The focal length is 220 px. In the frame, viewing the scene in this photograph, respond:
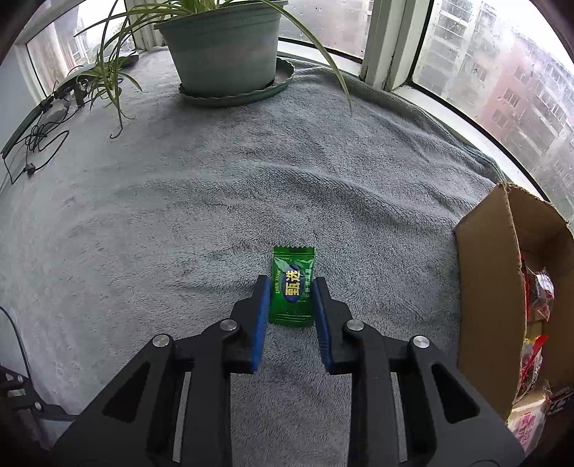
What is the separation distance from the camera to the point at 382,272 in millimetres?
128

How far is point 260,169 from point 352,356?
0.458 feet

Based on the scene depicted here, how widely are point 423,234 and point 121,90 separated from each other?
502 millimetres

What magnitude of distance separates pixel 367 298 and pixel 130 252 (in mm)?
166

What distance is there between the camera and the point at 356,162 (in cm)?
17.2

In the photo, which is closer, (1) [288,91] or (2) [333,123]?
(2) [333,123]

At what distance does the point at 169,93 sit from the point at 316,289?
319 millimetres

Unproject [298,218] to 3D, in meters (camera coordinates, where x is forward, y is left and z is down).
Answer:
(0.146, -0.006, -0.006)

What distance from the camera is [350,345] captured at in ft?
0.234

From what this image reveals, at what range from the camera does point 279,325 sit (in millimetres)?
115

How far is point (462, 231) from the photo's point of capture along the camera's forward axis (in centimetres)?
13.0

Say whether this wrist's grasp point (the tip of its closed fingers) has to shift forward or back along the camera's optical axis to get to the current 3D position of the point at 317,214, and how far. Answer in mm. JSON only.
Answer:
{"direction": "forward", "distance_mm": 19}

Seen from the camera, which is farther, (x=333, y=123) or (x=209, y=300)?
(x=333, y=123)

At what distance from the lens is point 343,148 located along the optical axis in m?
0.179

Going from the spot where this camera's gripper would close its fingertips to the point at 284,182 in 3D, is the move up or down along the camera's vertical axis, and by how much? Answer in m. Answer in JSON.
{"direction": "up", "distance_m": 0.069}

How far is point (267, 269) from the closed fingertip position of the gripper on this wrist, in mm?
18

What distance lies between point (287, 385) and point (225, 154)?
0.572 feet

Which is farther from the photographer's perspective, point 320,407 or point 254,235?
point 254,235

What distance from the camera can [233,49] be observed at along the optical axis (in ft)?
0.514

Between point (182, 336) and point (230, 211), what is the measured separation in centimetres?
8.8

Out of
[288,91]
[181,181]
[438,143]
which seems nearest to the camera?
[181,181]

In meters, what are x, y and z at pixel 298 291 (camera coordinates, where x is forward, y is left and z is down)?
(0.118, -0.005, 0.036)

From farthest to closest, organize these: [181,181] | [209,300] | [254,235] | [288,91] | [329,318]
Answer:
1. [288,91]
2. [181,181]
3. [254,235]
4. [209,300]
5. [329,318]

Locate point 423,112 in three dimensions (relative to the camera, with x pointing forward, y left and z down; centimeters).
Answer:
(20.2, -16.2, -13.7)

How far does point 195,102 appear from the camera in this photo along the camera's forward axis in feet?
0.672

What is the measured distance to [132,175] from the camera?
167mm

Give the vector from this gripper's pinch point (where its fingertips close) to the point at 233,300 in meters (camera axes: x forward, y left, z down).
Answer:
(-0.009, 0.033, 0.005)
